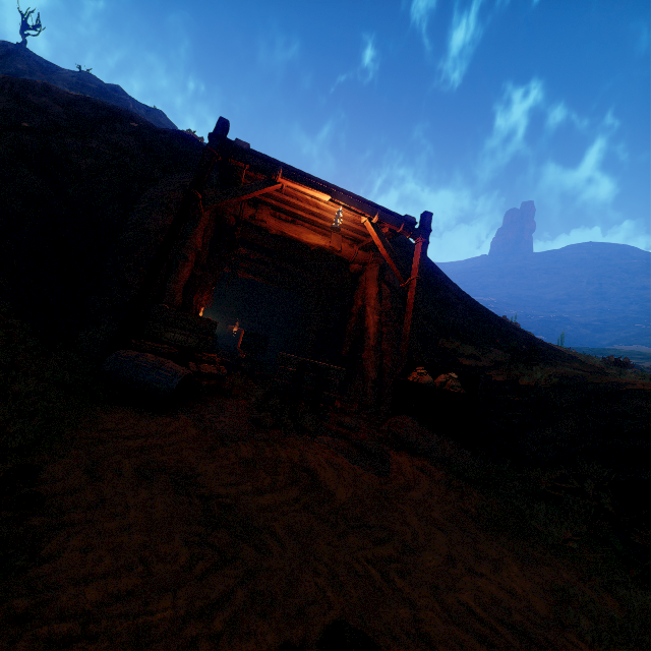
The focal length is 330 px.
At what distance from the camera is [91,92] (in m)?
28.9

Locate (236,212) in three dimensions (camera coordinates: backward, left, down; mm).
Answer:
(-8344, 2281, -2907)

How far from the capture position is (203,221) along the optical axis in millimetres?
7781

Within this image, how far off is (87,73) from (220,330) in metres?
27.7

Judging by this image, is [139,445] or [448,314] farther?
[448,314]

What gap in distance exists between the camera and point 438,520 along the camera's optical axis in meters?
3.47

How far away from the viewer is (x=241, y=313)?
22.0 metres

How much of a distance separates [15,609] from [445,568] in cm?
263

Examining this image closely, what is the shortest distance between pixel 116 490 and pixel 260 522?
1.08 m

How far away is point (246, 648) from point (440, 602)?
4.49ft

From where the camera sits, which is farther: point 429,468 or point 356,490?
point 429,468

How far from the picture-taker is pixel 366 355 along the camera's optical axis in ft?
26.4

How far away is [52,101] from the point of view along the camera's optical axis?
9914 mm

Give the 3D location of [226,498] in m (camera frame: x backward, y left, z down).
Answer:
(-2.67, 0.81, 1.42)

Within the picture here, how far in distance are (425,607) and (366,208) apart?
21.5 ft

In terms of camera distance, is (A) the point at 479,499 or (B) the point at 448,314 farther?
(B) the point at 448,314

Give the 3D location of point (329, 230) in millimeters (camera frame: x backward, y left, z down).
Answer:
(-9078, -99, -2653)

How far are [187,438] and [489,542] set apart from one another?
3.25m

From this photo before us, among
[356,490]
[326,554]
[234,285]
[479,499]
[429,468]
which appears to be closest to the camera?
[326,554]

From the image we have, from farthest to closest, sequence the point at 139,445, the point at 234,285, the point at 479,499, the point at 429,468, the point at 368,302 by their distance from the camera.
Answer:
the point at 234,285
the point at 368,302
the point at 429,468
the point at 479,499
the point at 139,445

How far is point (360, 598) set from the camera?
1.98m

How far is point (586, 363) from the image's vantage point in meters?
10.2

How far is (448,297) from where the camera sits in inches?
437
